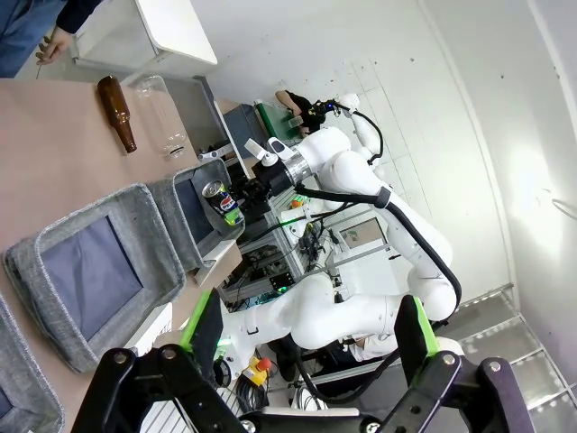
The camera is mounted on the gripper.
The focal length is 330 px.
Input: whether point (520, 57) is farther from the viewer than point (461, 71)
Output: no
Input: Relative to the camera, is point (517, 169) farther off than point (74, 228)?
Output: yes
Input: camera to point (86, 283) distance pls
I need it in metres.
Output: approximately 0.48 meters
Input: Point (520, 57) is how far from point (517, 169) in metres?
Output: approximately 0.95 meters
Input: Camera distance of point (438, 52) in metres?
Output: approximately 2.47 meters
